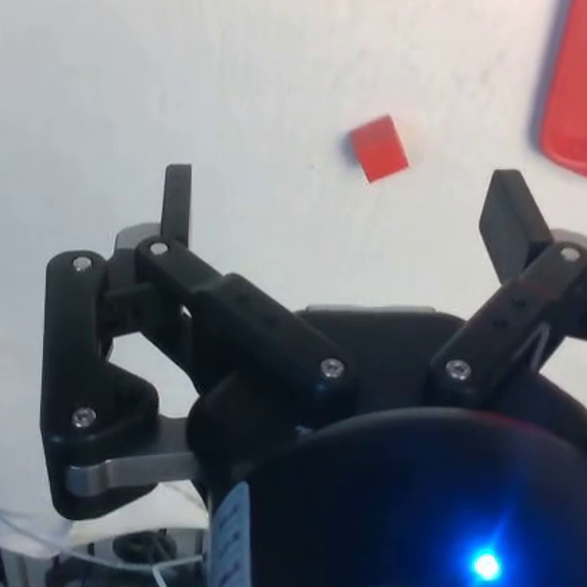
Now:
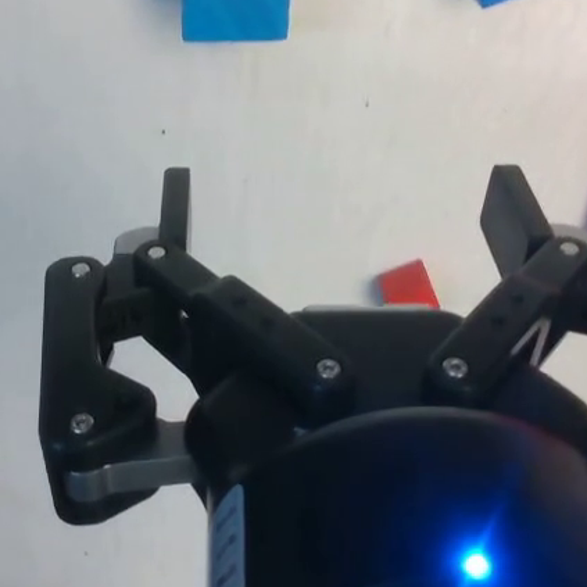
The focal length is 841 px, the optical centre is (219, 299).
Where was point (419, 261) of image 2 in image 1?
[388, 117]
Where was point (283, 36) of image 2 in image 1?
out of view
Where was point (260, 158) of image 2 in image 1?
[238, 15]
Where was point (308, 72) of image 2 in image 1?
out of view
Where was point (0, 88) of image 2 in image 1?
out of view
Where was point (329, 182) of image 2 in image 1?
[303, 38]
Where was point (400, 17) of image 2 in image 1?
out of view
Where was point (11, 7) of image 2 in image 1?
out of view
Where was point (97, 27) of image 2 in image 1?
out of view
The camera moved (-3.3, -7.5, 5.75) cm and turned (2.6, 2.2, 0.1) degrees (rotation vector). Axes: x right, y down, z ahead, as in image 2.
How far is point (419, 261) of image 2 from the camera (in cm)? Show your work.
Same point in image 1: (388, 117)
Lens distortion: small
Corrected for the turn = (388, 117) rotated by (-2.6, -2.2, -0.1) degrees = (353, 157)
Disparity in y = 157 - 261 = -104 px
Pixels from centre = 157 - 299 = -142 px
Depth = (focal length * move down - pixels from centre * move ahead) / disparity = (841 * (-7.5) - (-142) * 5.75) / (-104) = (-6307.5 - (-816.5)) / (-104) = -5491 / (-104) = 52.8 cm
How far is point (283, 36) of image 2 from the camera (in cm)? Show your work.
Same point in image 1: out of view, so can't triangulate
Depth ≈ 39.4 cm
